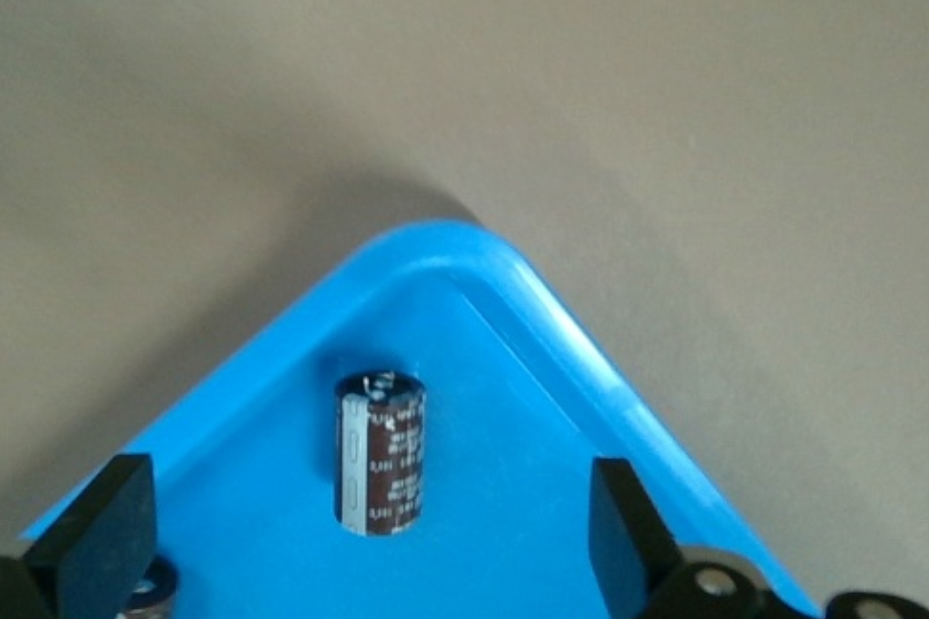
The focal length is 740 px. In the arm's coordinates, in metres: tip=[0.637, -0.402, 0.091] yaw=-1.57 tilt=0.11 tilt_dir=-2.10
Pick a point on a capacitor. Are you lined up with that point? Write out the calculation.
Capacitor: at (381, 405)
Going straight down, the gripper lands at: (364, 369)
Error right in the picture ~ 0.005 m
Error up in the picture ~ -0.007 m
Picture right, in the arm's axes = (cos(yaw), sin(yaw)) = (cos(-1.57), sin(-1.57)) = (0.001, -1.000)
Picture up, in the arm's axes = (-sin(yaw), cos(yaw)) = (1.000, 0.001)
Move = error right * picture right + error up * picture up = 0.005 * (0.001, -1.000) + (-0.007) * (1.000, 0.001) = (-0.007, -0.005) m
Target = tip + move = (0.637, -0.402) + (-0.007, -0.005) = (0.630, -0.407) m
Distance to move = sqrt((-0.007)**2 + (-0.005)**2) = 0.009 m
Lined up (within 0.02 m)? 0.009 < 0.02, so yes
